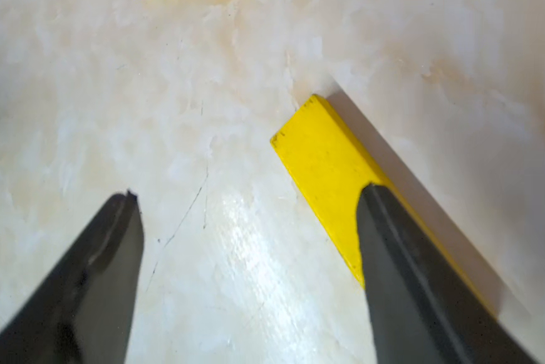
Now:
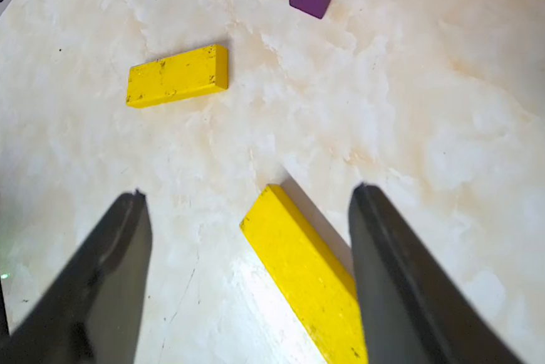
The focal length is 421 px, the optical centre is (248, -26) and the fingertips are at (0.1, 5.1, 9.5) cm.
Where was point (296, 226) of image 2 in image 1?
[352, 148]
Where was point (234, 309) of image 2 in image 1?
[252, 240]
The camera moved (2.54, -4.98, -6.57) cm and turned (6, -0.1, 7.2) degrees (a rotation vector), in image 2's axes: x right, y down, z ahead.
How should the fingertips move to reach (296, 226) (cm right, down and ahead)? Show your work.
Match in image 1: (352, 148)
Lens distortion: small
Without the rotation = (352, 148) rotated by (-6, 0.1, -7.2) degrees = (383, 187)
Disparity in x = 383 - 296 = 87 px
Pixels from centre = 383 - 248 = 135 px
Depth = (focal length * move right - pixels from centre * move ahead) / disparity = (421 * 2.54 - 135 * (-6.57)) / 87 = (1069.34 - (-886.95)) / 87 = 1956.29 / 87 = 22.5 cm
Right of the camera ~ 2.6 cm
Down from the camera ~ 12.5 cm
Offset = (right, down, depth) - fingertips = (2.6, 12.5, 22.5) - (0.1, 5.1, 9.5) = (2.5, 7.4, 13.0) cm
Between the fingers? no
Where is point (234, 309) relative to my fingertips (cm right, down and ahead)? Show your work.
Match in image 1: (252, 240)
Lens distortion: small
Without the rotation = (252, 240) rotated by (-6, 0.1, -7.2) degrees = (292, 303)
Disparity in x = 292 - 234 = 58 px
Pixels from centre = 292 - 248 = 44 px
Depth = (focal length * move right - pixels from centre * move ahead) / disparity = (421 * 2.54 - 44 * (-6.57)) / 58 = (1069.34 - (-289.08)) / 58 = 1358.42 / 58 = 23.4 cm
Right of the camera ~ -0.8 cm
Down from the camera ~ 17.4 cm
Offset = (right, down, depth) - fingertips = (-0.8, 17.4, 23.4) - (0.1, 5.1, 9.5) = (-0.9, 12.3, 13.9) cm
Between the fingers? no
